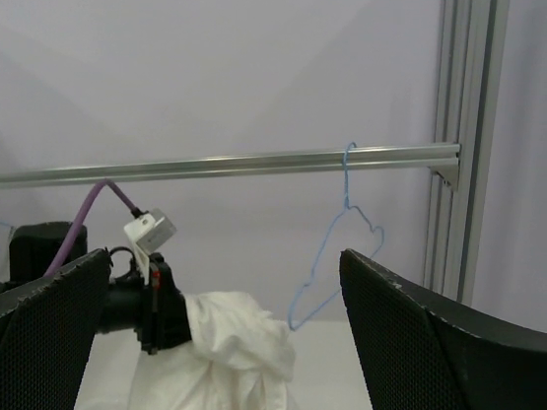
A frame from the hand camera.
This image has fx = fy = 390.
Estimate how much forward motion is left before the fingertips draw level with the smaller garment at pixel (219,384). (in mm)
About 44 mm.
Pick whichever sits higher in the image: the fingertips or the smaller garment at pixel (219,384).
The fingertips are higher in the image.
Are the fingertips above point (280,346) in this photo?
Yes.
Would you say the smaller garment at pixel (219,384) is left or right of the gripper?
Hmm, left.
